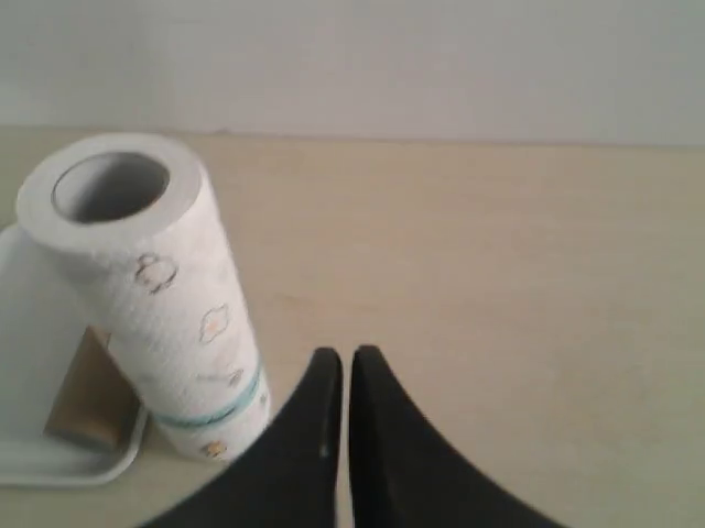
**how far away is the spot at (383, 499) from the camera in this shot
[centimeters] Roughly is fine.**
7 centimeters

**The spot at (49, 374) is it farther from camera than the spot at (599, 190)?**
No

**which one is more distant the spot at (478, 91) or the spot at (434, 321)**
The spot at (478, 91)

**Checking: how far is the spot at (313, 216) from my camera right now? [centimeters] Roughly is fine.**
59 centimeters

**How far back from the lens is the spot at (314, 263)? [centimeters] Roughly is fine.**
54 centimeters

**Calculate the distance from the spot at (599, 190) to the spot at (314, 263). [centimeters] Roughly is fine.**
32 centimeters

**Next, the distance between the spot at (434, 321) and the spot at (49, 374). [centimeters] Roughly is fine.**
33 centimeters

